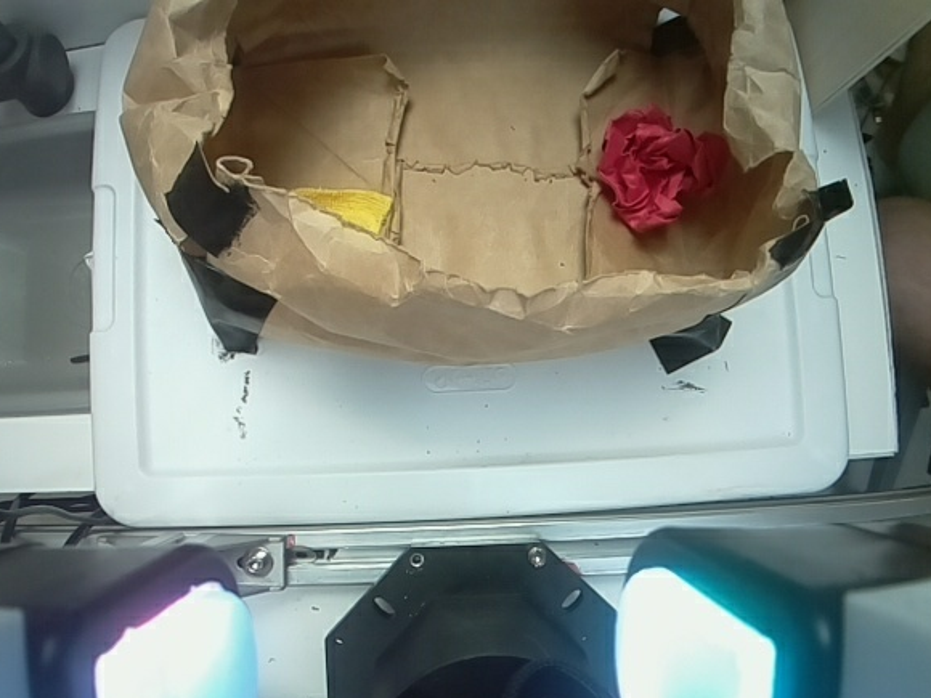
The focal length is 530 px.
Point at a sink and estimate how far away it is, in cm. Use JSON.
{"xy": [5, 289], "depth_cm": 33.7}
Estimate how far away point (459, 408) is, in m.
0.277
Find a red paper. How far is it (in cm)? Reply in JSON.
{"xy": [658, 169], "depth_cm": 25.5}
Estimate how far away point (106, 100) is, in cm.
29.4
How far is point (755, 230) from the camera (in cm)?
21.6
